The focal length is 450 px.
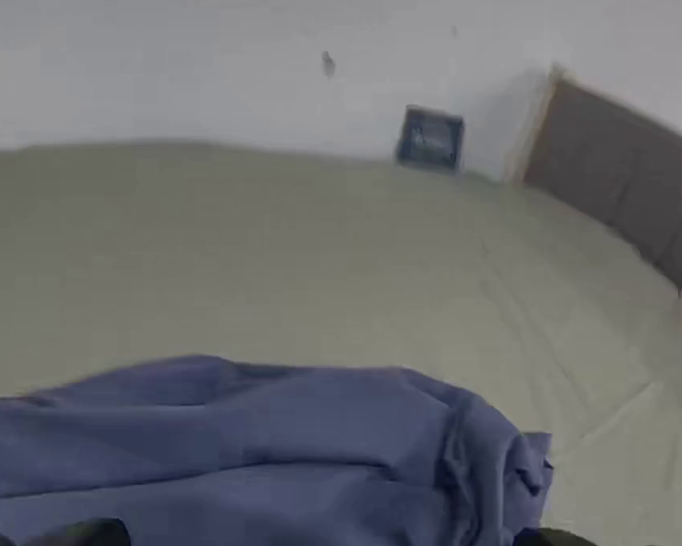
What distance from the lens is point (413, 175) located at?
3.094ft

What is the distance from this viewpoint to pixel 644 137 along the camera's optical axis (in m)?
0.826

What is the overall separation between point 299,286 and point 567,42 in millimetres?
1127

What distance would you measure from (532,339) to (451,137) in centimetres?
77.3

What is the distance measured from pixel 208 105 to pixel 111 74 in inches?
8.17

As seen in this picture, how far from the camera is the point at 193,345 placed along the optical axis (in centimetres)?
34.6

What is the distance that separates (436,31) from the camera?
3.123 ft

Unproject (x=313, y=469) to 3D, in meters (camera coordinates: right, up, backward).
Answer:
(-0.016, -0.114, -0.245)

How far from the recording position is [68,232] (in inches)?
17.74

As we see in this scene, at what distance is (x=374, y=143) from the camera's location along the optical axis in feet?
3.468

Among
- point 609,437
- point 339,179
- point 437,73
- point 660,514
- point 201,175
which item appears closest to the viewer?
point 660,514

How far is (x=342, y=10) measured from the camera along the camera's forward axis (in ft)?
2.819

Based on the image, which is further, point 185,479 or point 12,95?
point 12,95

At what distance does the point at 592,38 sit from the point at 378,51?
685 millimetres

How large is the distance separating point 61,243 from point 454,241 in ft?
1.714

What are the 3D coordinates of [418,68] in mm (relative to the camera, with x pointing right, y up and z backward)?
(181, 481, -989)

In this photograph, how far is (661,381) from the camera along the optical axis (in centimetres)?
47.8

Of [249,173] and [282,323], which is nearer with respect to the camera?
[282,323]

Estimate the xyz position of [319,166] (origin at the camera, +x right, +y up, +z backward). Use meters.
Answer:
(-0.039, 0.206, -0.856)

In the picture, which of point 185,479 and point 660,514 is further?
point 660,514

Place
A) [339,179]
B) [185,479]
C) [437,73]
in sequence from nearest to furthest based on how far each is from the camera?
1. [185,479]
2. [339,179]
3. [437,73]

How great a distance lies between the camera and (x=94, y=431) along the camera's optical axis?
23.4 cm
